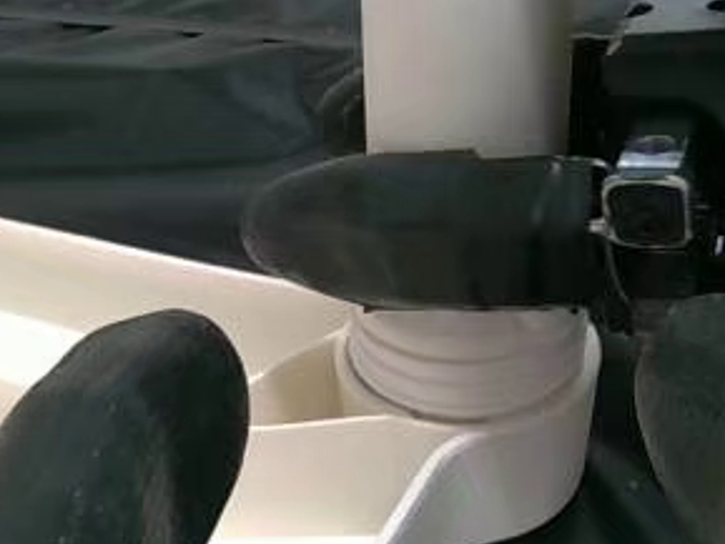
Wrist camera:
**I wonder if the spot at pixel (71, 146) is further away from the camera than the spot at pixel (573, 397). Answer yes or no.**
Yes

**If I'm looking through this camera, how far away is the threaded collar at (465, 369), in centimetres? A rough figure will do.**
About 19 cm

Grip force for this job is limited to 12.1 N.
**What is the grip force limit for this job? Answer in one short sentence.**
The grip force limit is 12.1 N.

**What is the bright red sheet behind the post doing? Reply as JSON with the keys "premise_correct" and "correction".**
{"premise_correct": false, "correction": "The sheet-like material in the background is dark, nearly black, not bright red."}

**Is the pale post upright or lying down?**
Upright

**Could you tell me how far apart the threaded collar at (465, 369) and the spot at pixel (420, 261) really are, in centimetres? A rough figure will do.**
About 3 cm

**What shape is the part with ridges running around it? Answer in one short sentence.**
It is round, like a short cylinder.

